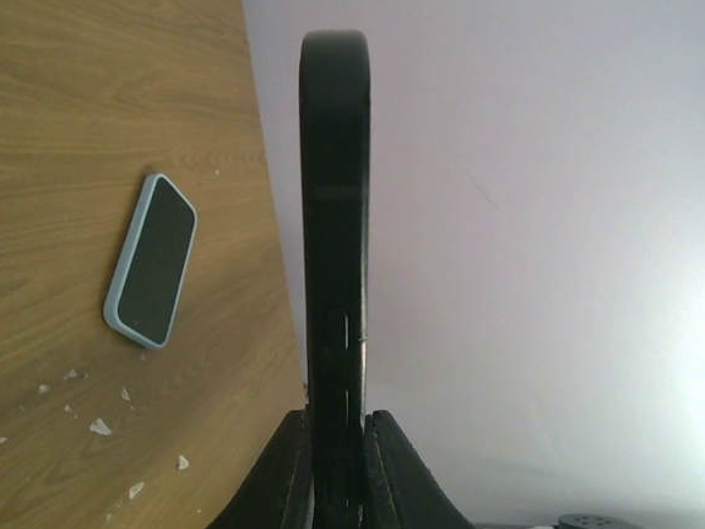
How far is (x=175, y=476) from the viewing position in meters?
0.441

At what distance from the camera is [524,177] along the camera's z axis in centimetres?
70.1

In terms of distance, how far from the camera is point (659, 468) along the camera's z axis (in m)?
0.754

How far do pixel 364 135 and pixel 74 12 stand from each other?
16.14 inches

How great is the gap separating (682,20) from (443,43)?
29.6cm

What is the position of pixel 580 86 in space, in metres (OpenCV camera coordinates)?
(0.309, -0.241, 0.659)

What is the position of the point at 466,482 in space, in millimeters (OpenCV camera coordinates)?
(198, 380, 837)

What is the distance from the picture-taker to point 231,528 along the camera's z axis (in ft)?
0.180

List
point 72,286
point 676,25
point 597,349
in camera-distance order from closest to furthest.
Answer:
1. point 72,286
2. point 676,25
3. point 597,349

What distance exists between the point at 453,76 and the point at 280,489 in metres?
0.710

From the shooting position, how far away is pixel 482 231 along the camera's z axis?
0.731 m

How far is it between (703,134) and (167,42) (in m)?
0.670

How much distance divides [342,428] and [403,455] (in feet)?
0.038

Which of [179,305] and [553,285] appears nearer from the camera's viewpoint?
[179,305]

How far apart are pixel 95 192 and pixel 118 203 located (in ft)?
0.084

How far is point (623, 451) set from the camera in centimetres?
76.0

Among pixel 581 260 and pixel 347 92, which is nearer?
pixel 347 92

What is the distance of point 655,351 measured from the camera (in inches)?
28.11

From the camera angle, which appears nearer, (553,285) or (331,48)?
(331,48)

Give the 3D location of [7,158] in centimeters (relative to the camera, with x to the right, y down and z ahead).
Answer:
(-22.2, -6.8, 29.9)

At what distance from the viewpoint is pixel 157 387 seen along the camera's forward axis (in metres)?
0.426

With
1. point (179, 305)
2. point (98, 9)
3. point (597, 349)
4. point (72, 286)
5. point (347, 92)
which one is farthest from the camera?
point (597, 349)

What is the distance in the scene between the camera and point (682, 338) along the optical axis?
2.301 ft
